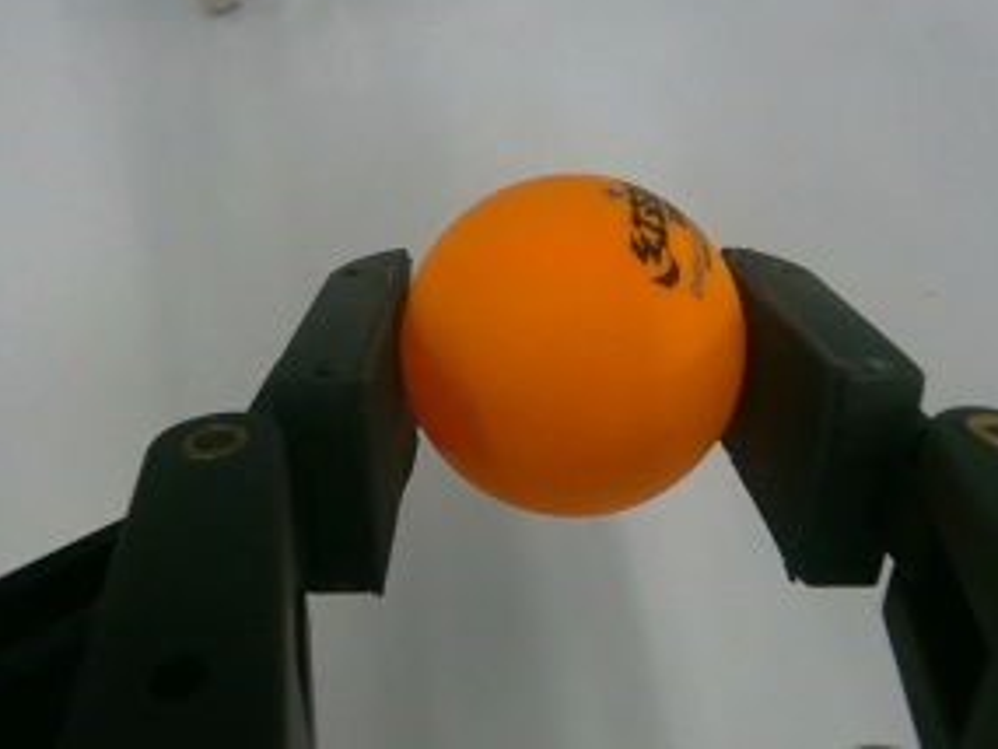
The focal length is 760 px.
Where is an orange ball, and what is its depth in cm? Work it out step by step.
Pixel: (569, 316)
Edge pixels: (404, 344), (744, 344)
Apparent span = 744 - 404 = 340 px
Actual span ≈ 4.1 cm
Distance = focal length × actual span / apparent span = 760 × 4.1 / 340 = 9.2 cm
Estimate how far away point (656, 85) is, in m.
0.202
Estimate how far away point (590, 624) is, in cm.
18.9
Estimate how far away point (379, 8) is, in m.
0.211
